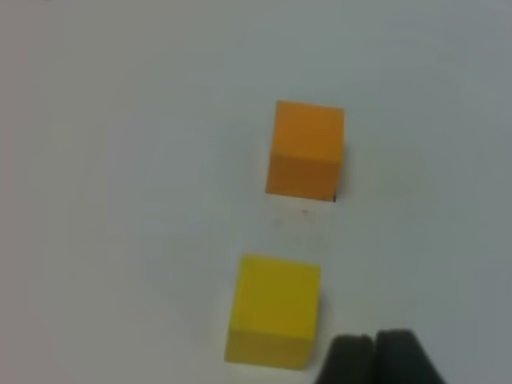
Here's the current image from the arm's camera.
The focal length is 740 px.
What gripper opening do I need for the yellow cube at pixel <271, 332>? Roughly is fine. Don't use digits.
four centimetres
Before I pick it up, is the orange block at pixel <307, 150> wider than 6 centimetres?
no
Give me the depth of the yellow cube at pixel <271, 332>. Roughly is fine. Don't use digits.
thirty-five centimetres
